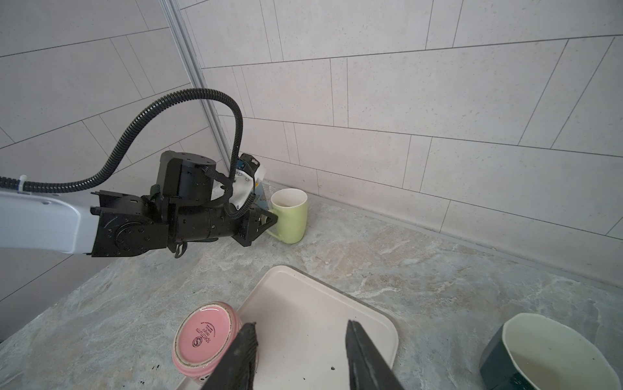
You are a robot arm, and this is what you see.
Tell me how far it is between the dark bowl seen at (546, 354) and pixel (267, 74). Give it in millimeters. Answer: Roughly 677 millimeters
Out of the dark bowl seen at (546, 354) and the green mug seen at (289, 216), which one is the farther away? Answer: The green mug
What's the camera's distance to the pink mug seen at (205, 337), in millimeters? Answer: Roughly 286 millimeters
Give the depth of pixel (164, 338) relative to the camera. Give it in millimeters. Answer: Roughly 416 millimeters
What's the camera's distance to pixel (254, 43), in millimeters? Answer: Roughly 526 millimeters
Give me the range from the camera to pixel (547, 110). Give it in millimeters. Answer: Roughly 313 millimeters
